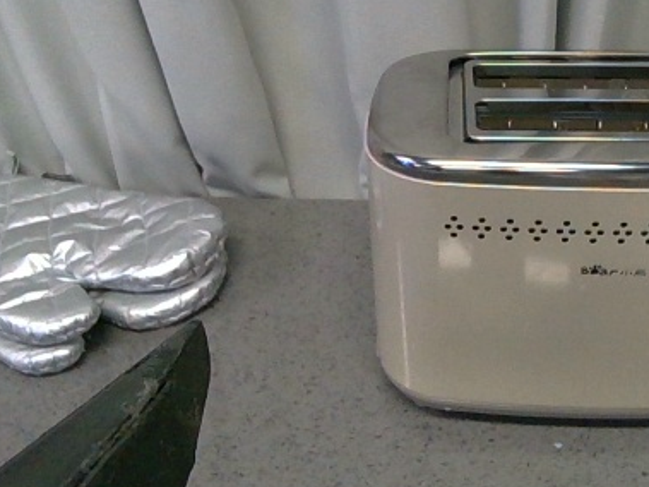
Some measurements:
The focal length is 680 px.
* **fingertips to the toaster at 603,225:** 24.0 centimetres
